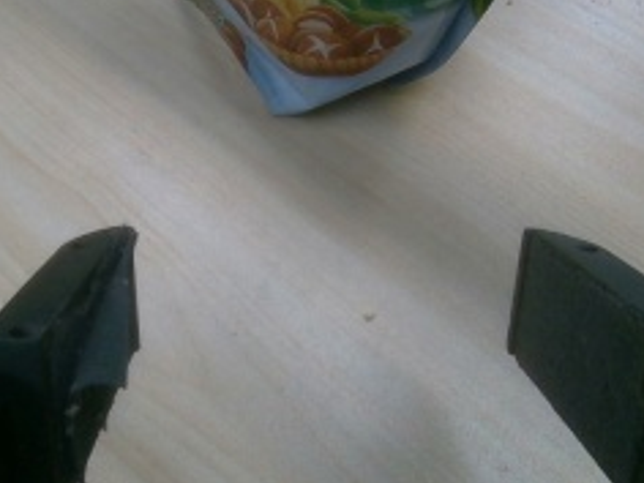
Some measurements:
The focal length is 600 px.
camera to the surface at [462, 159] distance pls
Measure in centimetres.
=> Somewhere near 16.7 centimetres.
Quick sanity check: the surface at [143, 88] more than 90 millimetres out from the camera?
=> yep
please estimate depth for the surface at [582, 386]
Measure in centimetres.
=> The camera is 8.7 centimetres from the surface at [582, 386].
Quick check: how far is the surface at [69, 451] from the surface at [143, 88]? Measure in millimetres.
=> Somewhere around 129 millimetres.
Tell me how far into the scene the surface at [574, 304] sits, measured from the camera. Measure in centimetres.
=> I'd estimate 8.8 centimetres.
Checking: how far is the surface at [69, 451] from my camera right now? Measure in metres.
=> 0.067 metres or so.
